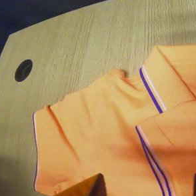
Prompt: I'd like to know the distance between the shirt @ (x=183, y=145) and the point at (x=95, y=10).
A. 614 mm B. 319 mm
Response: B

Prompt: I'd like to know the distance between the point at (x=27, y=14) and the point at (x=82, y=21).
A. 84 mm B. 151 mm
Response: B

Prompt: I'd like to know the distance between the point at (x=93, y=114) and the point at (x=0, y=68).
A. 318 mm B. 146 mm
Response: A

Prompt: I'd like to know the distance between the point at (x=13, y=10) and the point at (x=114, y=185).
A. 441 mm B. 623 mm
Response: A

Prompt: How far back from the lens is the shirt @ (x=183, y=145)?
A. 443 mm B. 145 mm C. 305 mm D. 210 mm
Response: D

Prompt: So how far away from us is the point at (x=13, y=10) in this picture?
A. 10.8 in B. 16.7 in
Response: B

